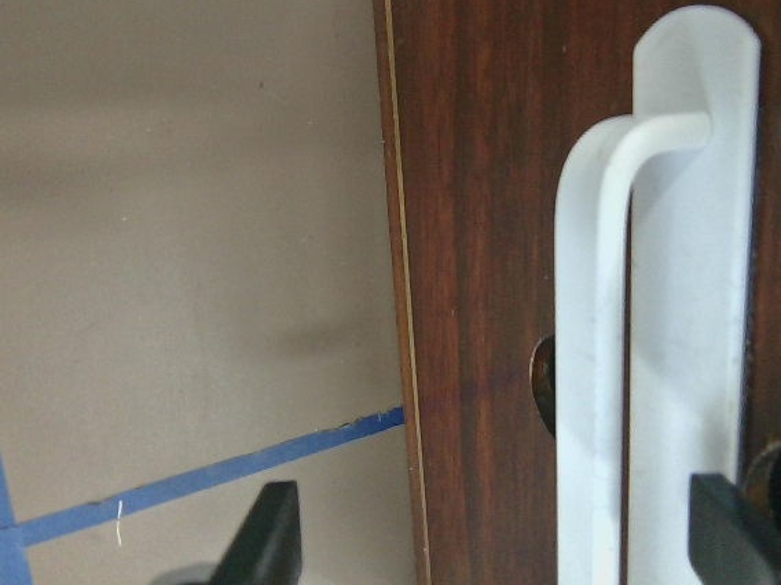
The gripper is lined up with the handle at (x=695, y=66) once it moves 42 mm to the right and 101 mm up.
